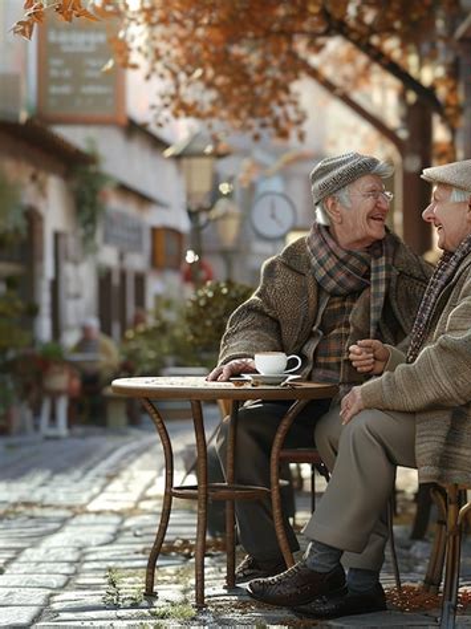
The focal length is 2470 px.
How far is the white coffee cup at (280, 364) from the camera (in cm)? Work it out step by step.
Edge pixels: (253, 363), (301, 363)
Actual size ≈ 16.4 cm
Apparent size = 301 − 253 = 48 px
Distance = focal length × actual size ÷ apparent size = 2470 × 16.4 ÷ 48 = 843.9 cm
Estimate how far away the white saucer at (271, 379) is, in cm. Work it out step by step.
Edge pixels: (242, 377), (301, 377)
Actual size ≈ 20.0 cm
Apparent size = 301 − 242 = 59 px
Distance = focal length × actual size ÷ apparent size = 2470 × 20.0 ÷ 59 = 837.3 cm
